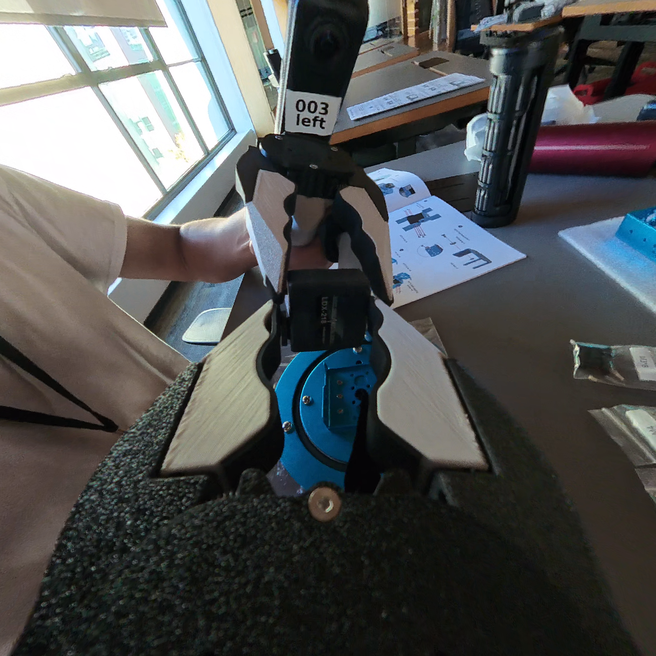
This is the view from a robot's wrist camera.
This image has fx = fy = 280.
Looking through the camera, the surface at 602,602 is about 44 millimeters away.
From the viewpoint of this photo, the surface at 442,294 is 313 millimeters away.
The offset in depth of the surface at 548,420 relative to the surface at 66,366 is -87 millimeters.
